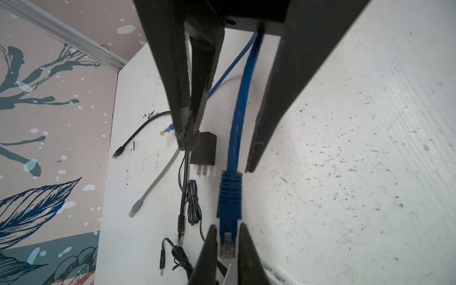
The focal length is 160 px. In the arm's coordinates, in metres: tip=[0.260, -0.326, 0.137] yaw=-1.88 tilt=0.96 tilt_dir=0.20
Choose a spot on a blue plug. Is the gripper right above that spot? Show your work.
Blue plug: at (229, 194)
Going straight down, the gripper lands at: (285, 213)
Gap right in the picture ≈ 0.013 m, ignoring height (the point only appears left of the landing spot because of the viewpoint)
Gap up in the picture ≈ 0.019 m
Picture right, in the arm's axes = (cos(yaw), sin(yaw)) = (cos(-1.88), sin(-1.88)) = (-0.304, -0.953)
Picture up, in the arm's axes = (-sin(yaw), cos(yaw)) = (0.953, -0.304)
Move = gap right × picture right + gap up × picture up = 0.013 × (-0.304, -0.953) + 0.019 × (0.953, -0.304) = (0.014, -0.018) m
Goal = tip + move = (0.260, -0.326) + (0.014, -0.018) = (0.274, -0.344) m
Distance to move = √(0.014² + (-0.018)²) = 0.023 m
Lined up (within 0.02 m)? 0.023 ≥ 0.02, so no
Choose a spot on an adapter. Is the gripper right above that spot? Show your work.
Adapter: at (204, 150)
Going straight down, the gripper lands at: (285, 213)
Gap right in the picture ≈ -0.107 m
Gap up in the picture ≈ 0.085 m
Picture right, in the arm's axes = (cos(yaw), sin(yaw)) = (cos(-1.88), sin(-1.88)) = (-0.304, -0.953)
Picture up, in the arm's axes = (-sin(yaw), cos(yaw)) = (0.953, -0.304)
Move = gap right × picture right + gap up × picture up = -0.107 × (-0.304, -0.953) + 0.085 × (0.953, -0.304) = (0.114, 0.076) m
Goal = tip + move = (0.260, -0.326) + (0.114, 0.076) = (0.374, -0.250) m
Distance to move = √(0.114² + 0.076²) = 0.137 m
Lined up (within 0.02 m)? 0.137 ≥ 0.02, so no
